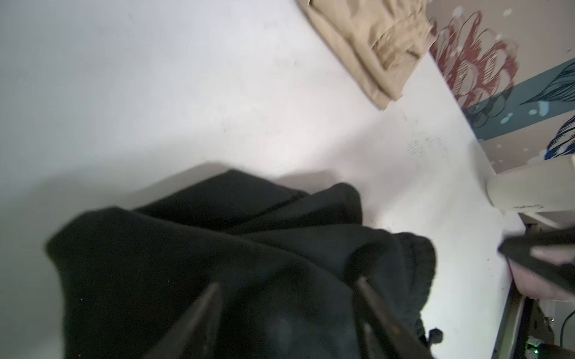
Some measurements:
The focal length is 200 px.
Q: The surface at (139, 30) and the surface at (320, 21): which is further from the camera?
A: surface at (320, 21)
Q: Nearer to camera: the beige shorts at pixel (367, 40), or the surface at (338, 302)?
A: surface at (338, 302)
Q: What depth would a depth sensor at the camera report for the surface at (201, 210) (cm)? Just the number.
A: 14.6
